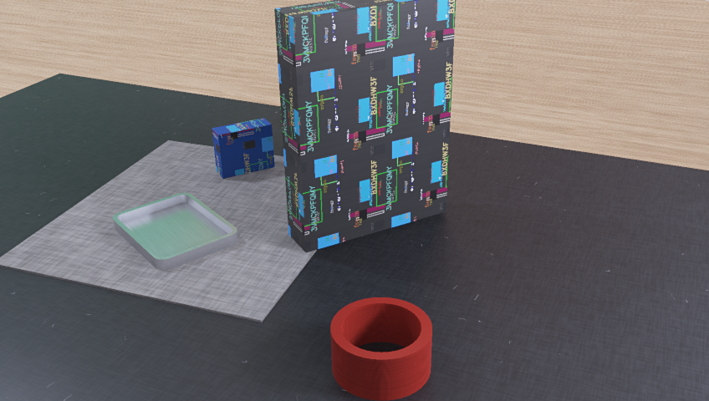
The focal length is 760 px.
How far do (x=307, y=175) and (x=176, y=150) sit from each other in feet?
1.31

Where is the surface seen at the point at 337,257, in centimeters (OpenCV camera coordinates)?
(-2.1, 6.9, 92.2)

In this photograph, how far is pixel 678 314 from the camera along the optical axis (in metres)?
0.81

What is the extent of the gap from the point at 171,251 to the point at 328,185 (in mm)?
210

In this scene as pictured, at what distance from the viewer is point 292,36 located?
2.648ft

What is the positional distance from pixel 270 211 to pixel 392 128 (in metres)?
0.22

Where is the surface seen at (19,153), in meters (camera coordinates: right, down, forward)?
(-0.534, -0.075, 1.214)

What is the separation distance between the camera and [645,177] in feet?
3.62

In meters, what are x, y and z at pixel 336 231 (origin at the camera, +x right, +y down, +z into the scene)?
(-0.022, 0.039, 0.936)

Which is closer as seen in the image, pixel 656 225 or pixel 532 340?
pixel 532 340

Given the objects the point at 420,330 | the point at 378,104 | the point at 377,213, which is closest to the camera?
the point at 420,330

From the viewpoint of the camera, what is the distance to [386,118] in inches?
35.57

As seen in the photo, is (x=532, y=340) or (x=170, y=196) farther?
(x=170, y=196)

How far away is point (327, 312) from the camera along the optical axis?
824 millimetres

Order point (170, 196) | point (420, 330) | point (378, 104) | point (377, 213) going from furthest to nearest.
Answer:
1. point (170, 196)
2. point (377, 213)
3. point (378, 104)
4. point (420, 330)

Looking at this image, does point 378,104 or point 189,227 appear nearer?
point 378,104

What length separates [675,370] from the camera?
73.2 cm

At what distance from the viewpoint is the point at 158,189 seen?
1.09 metres

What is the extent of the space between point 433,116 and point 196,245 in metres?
0.33

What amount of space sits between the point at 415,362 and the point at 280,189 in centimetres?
45.0

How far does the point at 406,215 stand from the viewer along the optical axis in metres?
0.98

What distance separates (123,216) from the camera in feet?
3.26

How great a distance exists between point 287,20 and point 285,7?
0.102 ft
